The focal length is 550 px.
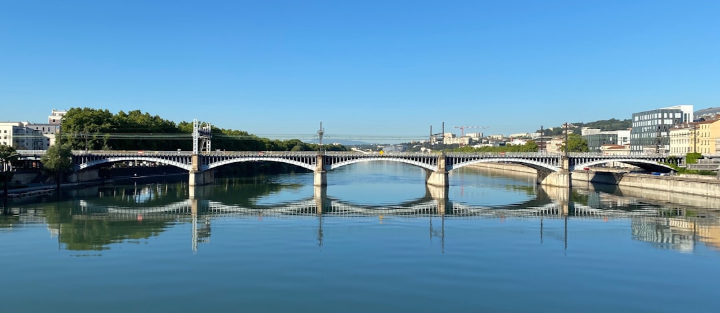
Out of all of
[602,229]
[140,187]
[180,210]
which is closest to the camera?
[602,229]

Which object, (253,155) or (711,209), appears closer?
(711,209)

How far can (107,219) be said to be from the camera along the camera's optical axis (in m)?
40.8

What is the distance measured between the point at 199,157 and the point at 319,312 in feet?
206

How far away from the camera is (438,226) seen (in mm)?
37375

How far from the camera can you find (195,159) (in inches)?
2963

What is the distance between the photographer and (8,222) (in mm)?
37000

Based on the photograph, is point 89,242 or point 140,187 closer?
point 89,242

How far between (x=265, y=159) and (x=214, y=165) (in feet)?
24.4

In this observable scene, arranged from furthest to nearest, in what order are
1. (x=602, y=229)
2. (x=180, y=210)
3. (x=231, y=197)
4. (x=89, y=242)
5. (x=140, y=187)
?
(x=140, y=187) > (x=231, y=197) > (x=180, y=210) > (x=602, y=229) > (x=89, y=242)

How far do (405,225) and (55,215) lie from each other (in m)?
26.5

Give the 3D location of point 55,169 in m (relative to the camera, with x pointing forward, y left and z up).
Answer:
(65.19, 36.10, -1.50)

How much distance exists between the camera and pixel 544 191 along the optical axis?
71.2 metres

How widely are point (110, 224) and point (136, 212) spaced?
721 cm

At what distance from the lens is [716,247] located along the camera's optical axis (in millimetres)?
28828

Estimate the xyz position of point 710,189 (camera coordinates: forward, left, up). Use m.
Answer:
(56.44, -35.90, -3.35)

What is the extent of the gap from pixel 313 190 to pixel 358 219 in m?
30.0

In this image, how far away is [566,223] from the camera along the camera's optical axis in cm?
3919

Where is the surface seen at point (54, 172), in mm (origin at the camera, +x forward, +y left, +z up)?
(67250, 37320, -1954)

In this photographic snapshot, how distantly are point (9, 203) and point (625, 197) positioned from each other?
61103 millimetres

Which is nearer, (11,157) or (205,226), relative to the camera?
(205,226)

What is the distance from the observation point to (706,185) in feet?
187

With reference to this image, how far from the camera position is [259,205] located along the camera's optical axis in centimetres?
5109
